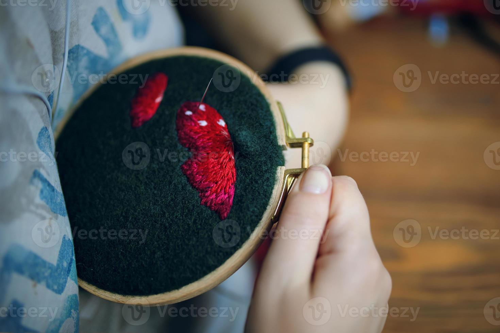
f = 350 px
Operator: What depth does the camera see the brass hoop hardware at?
(A) 9 cm
(B) 19 cm
(C) 13 cm
(D) 6 cm
Robot: B
Operator: What depth does the camera see the wooden embroidery hoop near 272,206 at?
(A) 18 cm
(B) 66 cm
(C) 34 cm
Robot: A
Operator: What depth does the camera see the brass screw thread at?
(A) 19 cm
(B) 36 cm
Robot: A
Operator: What depth does the camera see the sewing needle near 205,93 at?
(A) 21 cm
(B) 11 cm
(C) 5 cm
Robot: A
Operator: What depth does the camera see the spot at pixel 20,217 at?
(A) 15 cm
(B) 9 cm
Robot: A
Operator: What depth does the camera see the black wristband at?
(A) 29 cm
(B) 16 cm
(C) 9 cm
Robot: A
